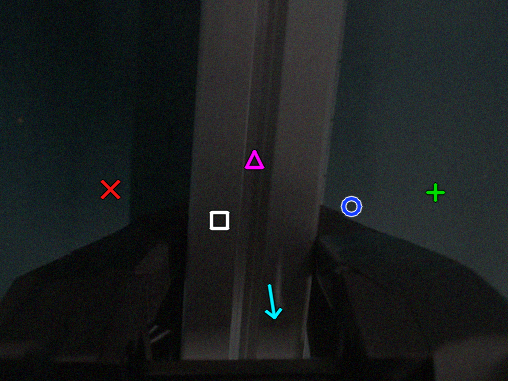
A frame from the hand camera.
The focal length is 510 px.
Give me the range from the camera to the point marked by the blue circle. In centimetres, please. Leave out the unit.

16.3

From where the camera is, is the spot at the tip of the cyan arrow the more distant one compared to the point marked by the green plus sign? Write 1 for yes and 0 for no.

0

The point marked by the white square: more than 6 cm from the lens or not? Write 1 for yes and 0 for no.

1

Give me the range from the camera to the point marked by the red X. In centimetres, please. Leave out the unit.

15.3

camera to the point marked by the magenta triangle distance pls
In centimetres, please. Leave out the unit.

10.9

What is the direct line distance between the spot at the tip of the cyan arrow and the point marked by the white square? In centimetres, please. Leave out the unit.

2.5

